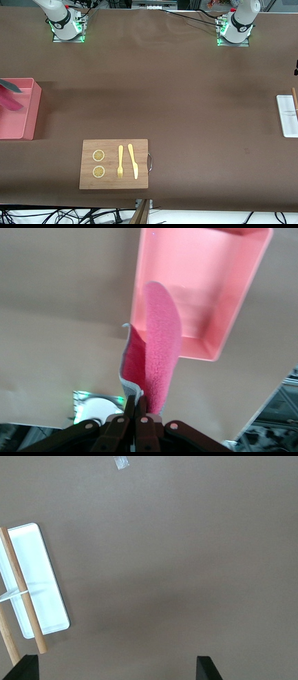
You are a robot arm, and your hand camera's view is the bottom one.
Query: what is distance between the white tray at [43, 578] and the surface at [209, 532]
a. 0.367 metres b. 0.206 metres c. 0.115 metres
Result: a. 0.367 metres
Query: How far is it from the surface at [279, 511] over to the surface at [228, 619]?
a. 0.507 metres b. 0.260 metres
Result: b. 0.260 metres
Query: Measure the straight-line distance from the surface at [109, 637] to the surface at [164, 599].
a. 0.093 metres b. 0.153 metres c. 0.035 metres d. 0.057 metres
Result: b. 0.153 metres
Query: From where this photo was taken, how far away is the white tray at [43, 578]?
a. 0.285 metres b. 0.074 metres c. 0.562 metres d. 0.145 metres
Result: c. 0.562 metres
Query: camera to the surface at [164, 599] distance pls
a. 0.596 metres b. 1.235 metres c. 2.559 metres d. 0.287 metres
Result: a. 0.596 metres
